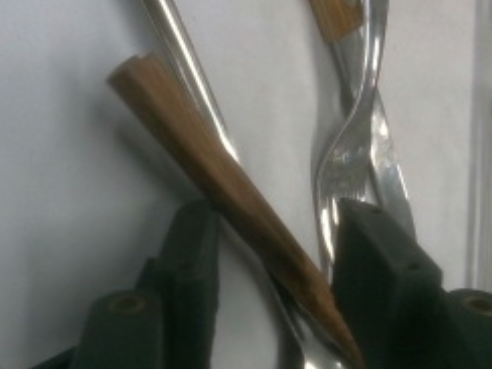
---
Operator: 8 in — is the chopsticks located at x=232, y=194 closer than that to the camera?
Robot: yes
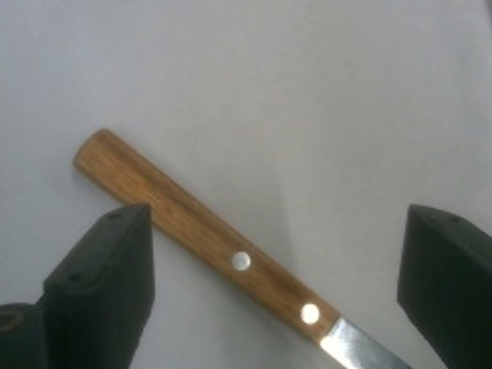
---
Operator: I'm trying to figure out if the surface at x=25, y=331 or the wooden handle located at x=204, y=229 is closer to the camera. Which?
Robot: surface at x=25, y=331
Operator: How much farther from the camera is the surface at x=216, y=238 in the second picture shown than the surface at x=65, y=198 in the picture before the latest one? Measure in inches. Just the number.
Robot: 1.9
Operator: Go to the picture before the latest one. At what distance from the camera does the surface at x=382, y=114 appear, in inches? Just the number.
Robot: 6.1
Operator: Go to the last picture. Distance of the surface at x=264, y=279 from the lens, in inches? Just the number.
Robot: 5.4
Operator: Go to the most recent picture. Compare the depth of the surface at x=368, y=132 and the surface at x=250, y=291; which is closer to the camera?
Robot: surface at x=250, y=291
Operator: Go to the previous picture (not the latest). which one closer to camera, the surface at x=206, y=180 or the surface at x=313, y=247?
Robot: surface at x=206, y=180
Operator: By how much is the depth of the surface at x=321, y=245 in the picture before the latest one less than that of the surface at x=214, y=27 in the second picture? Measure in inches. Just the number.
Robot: 0.9
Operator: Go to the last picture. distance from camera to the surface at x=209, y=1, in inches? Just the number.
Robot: 6.5
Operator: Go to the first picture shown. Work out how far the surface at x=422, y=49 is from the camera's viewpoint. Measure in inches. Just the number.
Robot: 7.0
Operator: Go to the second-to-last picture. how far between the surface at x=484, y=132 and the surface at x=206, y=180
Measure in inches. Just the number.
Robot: 6.8
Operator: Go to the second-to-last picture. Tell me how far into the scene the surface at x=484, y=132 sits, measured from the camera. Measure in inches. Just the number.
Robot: 8.3
